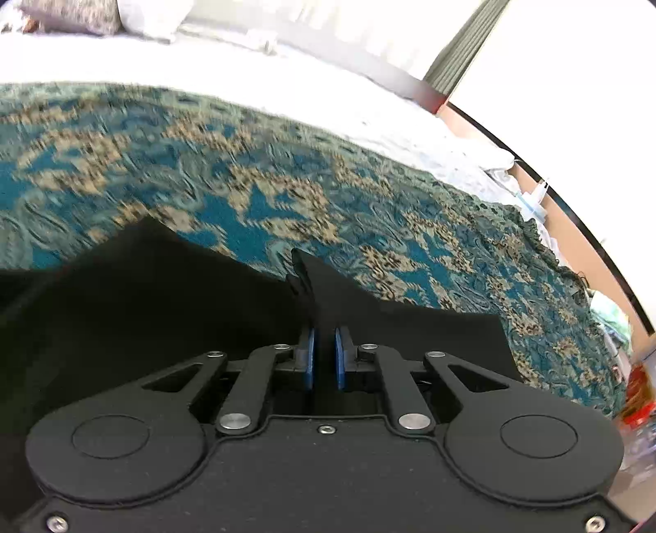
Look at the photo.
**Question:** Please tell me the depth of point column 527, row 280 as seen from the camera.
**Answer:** 0.487 m

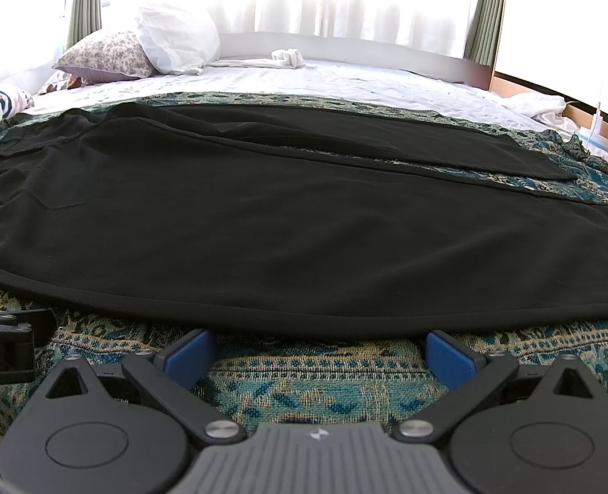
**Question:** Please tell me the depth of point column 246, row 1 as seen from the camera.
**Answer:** 1.338 m

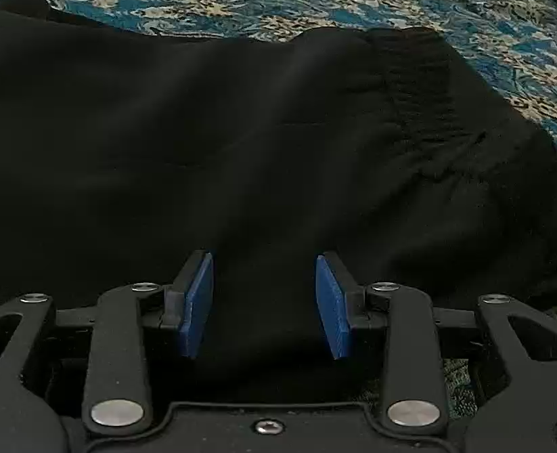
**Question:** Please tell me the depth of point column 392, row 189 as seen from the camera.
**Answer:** 0.198 m

